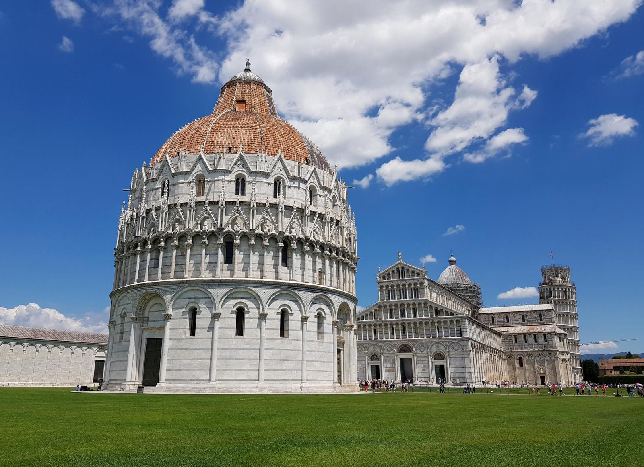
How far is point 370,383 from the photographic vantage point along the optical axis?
78500mm

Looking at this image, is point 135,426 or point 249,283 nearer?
point 135,426

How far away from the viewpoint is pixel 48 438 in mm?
13375

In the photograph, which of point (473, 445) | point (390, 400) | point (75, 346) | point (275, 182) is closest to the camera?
point (473, 445)

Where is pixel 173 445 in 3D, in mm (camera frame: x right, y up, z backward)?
(-3610, -5144, -12633)

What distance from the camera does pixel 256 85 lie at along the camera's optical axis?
197 feet

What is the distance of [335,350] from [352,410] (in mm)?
22981

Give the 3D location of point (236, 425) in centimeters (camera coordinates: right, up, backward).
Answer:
(-275, -619, -1680)

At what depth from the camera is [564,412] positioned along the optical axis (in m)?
24.5

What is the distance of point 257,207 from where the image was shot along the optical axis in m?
45.2

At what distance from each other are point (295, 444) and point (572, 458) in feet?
20.7

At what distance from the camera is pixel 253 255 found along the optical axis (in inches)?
1698

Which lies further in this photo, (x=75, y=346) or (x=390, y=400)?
(x=75, y=346)

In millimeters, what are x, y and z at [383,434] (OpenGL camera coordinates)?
(1757, -5755, -14898)

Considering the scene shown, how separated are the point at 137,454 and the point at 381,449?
554cm

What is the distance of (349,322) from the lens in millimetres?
49688

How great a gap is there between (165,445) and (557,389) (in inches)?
2973

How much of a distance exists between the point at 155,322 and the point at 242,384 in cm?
910

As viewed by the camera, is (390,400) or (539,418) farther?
(390,400)

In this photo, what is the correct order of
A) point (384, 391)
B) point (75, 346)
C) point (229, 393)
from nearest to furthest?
point (229, 393), point (384, 391), point (75, 346)

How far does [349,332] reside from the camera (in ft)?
162

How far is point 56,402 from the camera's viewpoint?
90.4 ft

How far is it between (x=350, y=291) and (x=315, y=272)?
7.03 metres
